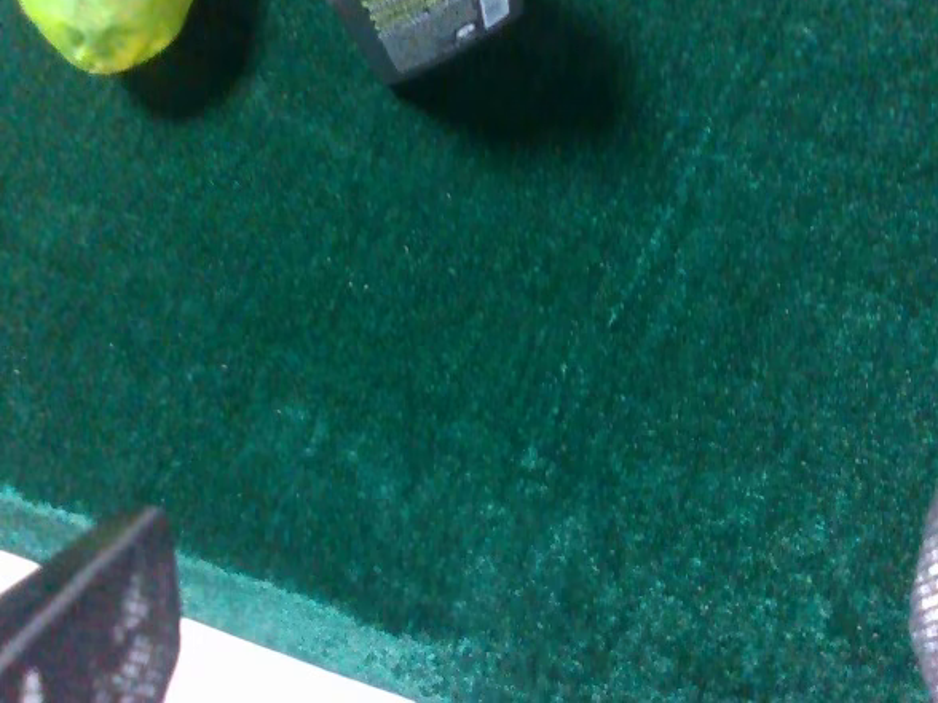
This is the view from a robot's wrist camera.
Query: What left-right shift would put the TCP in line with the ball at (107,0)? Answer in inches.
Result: Close to 5.5 in to the left.
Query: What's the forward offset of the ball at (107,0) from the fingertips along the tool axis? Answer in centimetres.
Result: About 24.8 cm.
